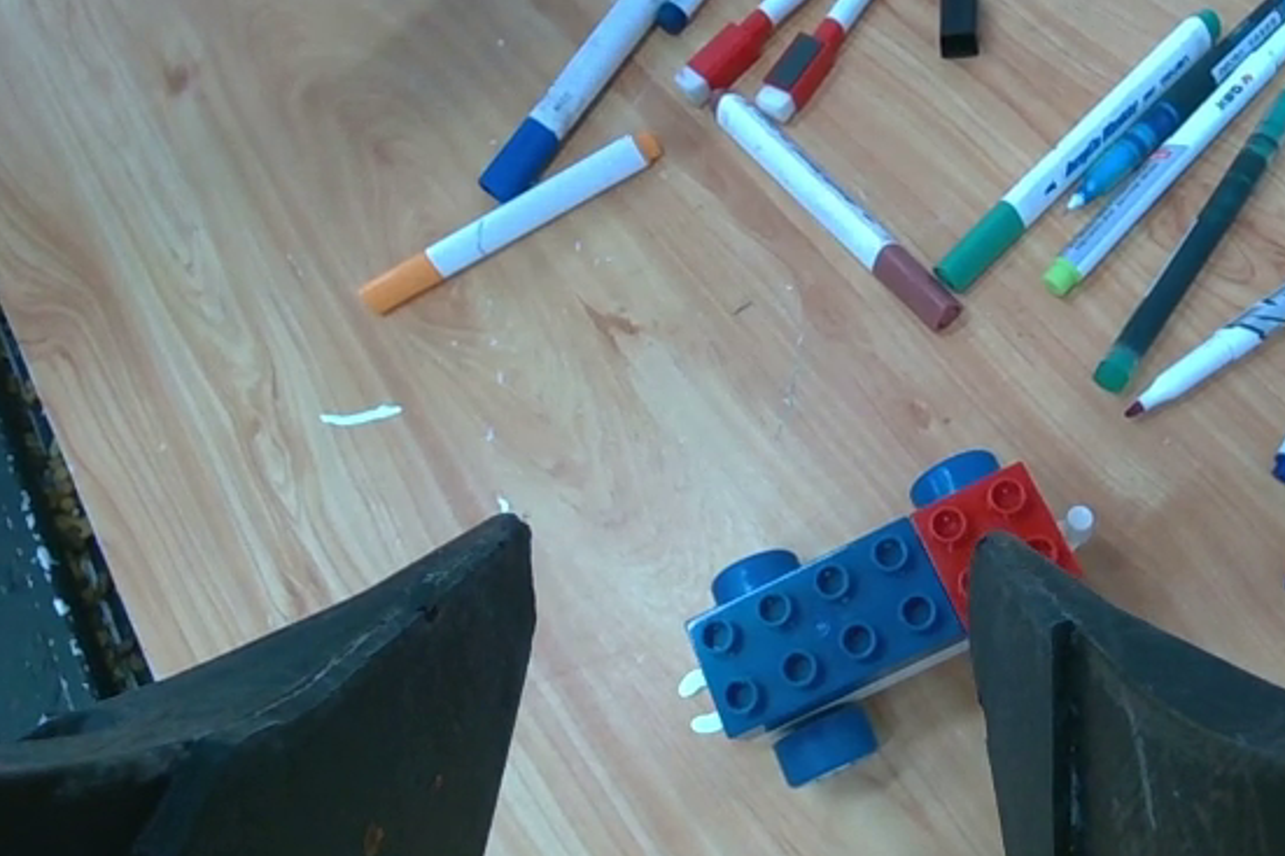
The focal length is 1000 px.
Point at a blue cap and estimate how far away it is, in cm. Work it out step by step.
Location: (518, 164)
Edge pixels: (494, 195), (547, 127)
Size in the image = √((547 − 494)² + (195 − 127)²) = 86 px
True size ≈ 3.2 cm
Distance from the camera = focal length × true size / size in the image = 1000 × 3.2 / 86 = 37.2 cm
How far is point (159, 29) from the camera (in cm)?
45.9
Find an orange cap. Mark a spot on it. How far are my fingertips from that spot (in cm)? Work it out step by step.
Where the fingertips would meet: at (747, 549), depth ≈ 14.9 cm
Orange cap: at (409, 281), depth ≈ 36.5 cm
Ahead = object depth − fingertip depth = 36.5 − 14.9 = 21.6 cm
Right of the fingertips ≈ -13.2 cm
Down from the fingertips ≈ -7.2 cm
Straight-line distance = √(ahead² + right² + down²) = √(21.6² + (-13.2)² + (-7.2)²) = 26.3 cm
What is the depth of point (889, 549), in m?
0.250
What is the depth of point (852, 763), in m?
0.281
